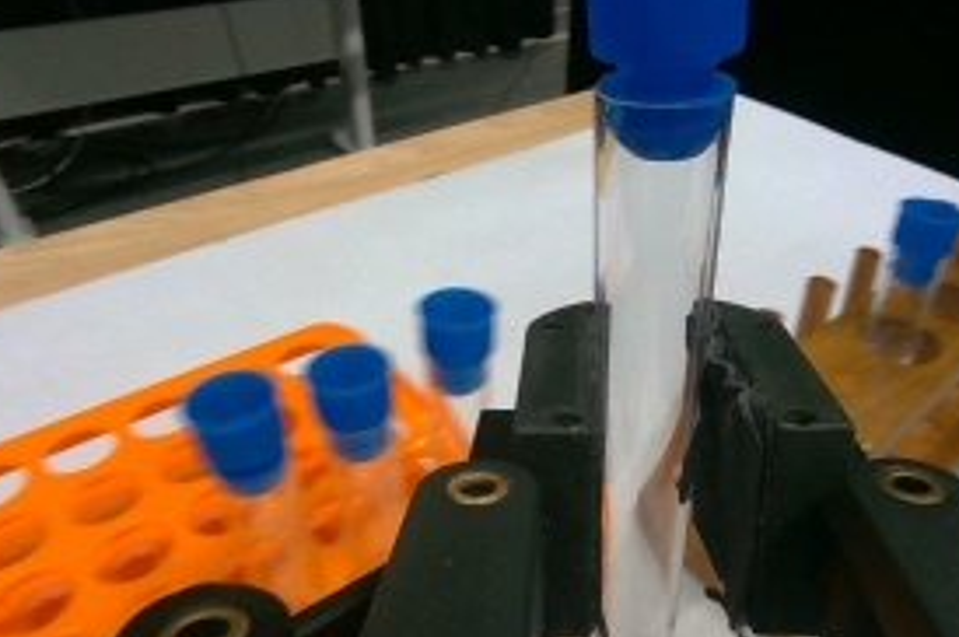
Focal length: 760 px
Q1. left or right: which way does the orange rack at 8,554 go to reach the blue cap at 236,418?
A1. right

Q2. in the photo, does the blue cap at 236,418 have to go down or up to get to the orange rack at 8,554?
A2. down

